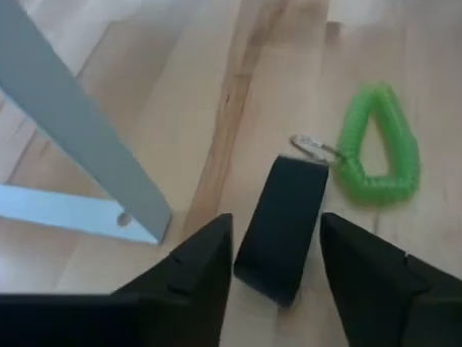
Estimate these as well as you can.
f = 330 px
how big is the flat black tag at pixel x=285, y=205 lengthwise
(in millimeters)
49 mm

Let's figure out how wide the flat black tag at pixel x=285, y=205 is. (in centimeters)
2.1 cm

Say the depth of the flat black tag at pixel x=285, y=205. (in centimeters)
11.3 cm

